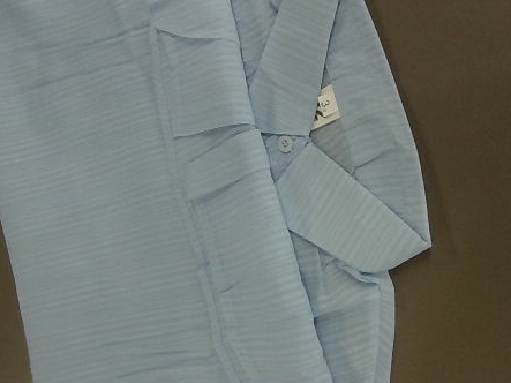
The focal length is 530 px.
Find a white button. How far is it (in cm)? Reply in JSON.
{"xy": [283, 142], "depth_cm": 38.7}
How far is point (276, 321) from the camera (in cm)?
36.5
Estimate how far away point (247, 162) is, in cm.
39.4
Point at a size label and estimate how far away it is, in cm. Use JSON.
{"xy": [327, 111], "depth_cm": 37.2}
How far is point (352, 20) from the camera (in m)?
0.366
